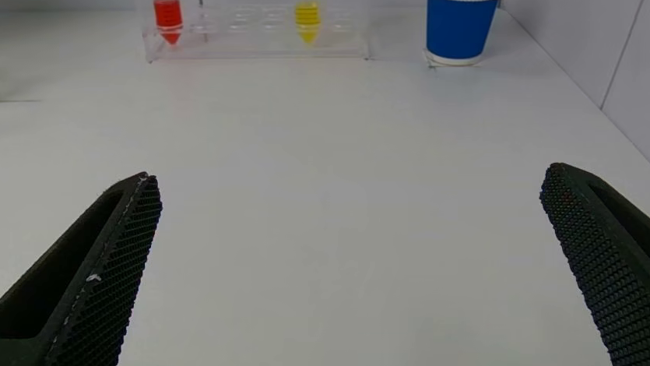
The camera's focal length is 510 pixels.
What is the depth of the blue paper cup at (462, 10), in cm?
47.9
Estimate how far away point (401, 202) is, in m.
0.342
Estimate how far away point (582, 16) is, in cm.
47.0
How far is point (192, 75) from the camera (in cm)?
50.2
